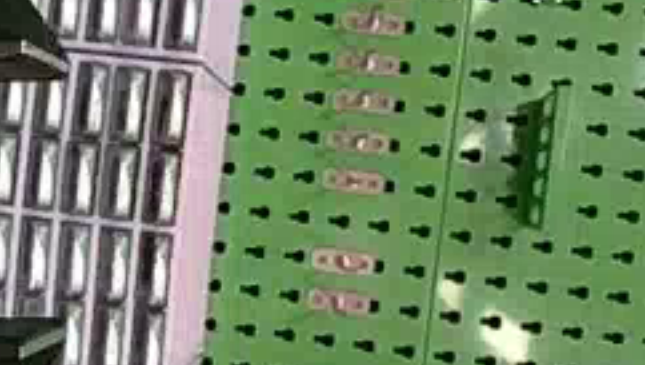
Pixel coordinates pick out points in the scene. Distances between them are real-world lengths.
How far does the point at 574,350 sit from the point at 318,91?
1.478 feet

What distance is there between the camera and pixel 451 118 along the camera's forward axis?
0.717 meters

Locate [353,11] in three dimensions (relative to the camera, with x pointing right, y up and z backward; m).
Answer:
(0.038, 0.213, -0.726)

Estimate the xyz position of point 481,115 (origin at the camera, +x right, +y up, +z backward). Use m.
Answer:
(0.201, 0.084, -0.739)

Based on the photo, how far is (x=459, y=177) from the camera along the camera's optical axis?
2.349 feet

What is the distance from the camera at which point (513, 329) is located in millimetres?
708

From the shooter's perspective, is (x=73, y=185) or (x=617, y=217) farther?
(x=617, y=217)

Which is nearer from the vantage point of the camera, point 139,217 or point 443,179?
point 139,217

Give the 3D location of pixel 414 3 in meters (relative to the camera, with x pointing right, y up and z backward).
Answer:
(0.114, 0.221, -0.723)

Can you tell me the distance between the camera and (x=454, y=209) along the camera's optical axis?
715mm

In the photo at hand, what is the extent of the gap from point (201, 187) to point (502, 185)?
0.364m

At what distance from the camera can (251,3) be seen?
2.402ft

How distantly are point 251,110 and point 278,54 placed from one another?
8.3 centimetres

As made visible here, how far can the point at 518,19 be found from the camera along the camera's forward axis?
2.352ft

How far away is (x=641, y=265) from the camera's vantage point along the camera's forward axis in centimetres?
70.3

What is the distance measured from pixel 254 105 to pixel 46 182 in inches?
10.43

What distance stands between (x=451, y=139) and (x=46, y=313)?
1.636ft

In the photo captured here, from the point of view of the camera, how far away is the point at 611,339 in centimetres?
72.2

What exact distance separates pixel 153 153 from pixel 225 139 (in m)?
0.158

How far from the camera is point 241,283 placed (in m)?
0.724

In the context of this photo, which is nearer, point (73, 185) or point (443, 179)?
point (73, 185)
